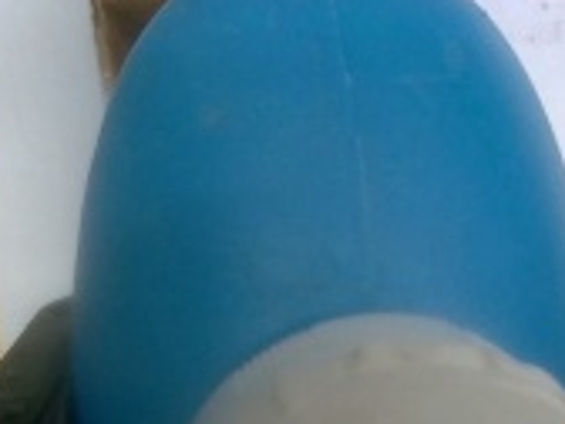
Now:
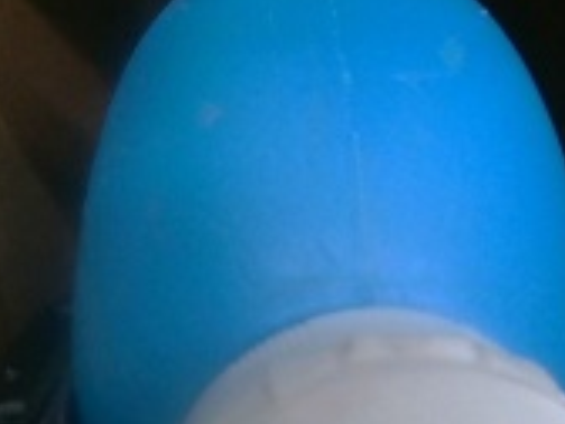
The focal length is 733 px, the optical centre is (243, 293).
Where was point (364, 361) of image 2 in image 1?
moved
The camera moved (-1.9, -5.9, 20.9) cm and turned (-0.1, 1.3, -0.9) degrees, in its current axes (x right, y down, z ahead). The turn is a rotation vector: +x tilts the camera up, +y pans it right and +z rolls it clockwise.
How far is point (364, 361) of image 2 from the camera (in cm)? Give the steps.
Same point in image 1: it moved, so can't triangulate
Depth ≈ 5.9 cm
